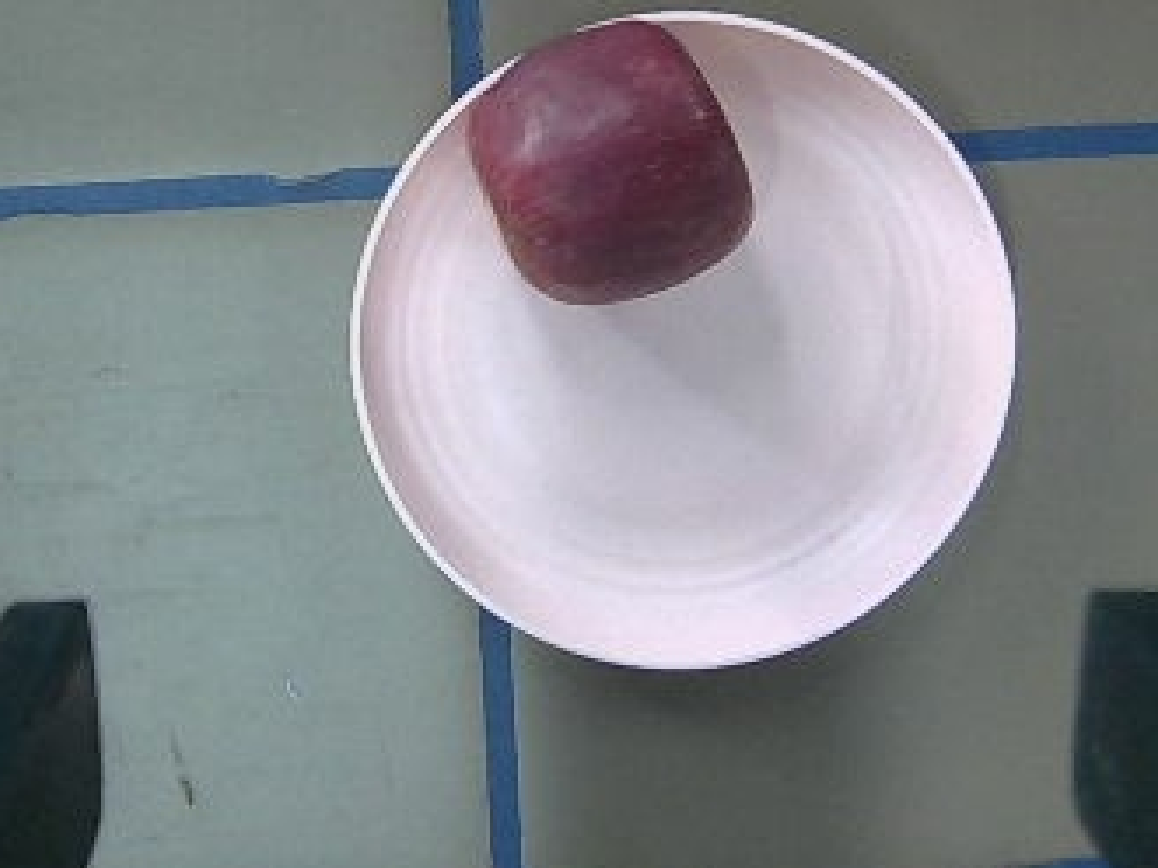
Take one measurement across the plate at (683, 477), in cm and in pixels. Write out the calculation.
True span ≈ 19.8 cm
Edge pixels: (372, 461), (995, 229)
Span in pixels = √((995 - 372)² + (461 - 229)²) = 665 px
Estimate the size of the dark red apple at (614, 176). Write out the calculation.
True span ≈ 7.2 cm
Edge pixels: (559, 41), (660, 287)
Span in pixels = √((660 - 559)² + (287 - 41)²) = 266 px
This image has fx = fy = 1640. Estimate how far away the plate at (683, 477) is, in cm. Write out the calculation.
Depth = focal length × true span / span in pixels = 1640 × 19.8 / 665 = 48.8 cm
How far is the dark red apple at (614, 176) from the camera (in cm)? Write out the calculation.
Depth = focal length × true span / span in pixels = 1640 × 7.2 / 266 = 44.4 cm
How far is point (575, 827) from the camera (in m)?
0.53
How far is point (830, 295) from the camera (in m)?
0.51
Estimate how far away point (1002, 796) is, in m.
0.53
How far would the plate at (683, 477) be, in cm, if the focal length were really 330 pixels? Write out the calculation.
Depth = focal length × true span / span in pixels = 330 × 19.8 / 665 = 9.8 cm
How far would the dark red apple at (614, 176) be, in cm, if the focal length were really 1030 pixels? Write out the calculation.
Depth = focal length × true span / span in pixels = 1030 × 7.2 / 266 = 27.9 cm
